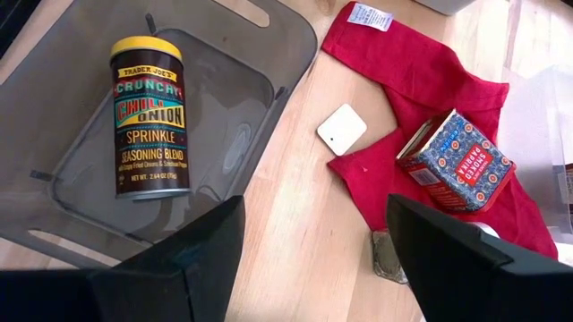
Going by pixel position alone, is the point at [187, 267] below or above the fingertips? below
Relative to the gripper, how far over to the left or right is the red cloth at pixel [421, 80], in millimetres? 135 mm to the right
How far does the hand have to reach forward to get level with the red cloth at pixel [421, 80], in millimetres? 227 mm
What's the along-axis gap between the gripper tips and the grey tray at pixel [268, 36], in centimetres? 22.1 cm
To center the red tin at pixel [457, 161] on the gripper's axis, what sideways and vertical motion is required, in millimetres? 144 mm to the right; 36 mm down
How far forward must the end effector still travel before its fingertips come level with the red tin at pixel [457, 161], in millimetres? 149 mm
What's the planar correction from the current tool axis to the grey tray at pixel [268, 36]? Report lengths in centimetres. 2.9 cm to the left; 7.2 cm up
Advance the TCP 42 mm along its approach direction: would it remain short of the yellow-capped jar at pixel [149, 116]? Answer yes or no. yes
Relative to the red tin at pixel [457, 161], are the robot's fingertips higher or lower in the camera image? lower
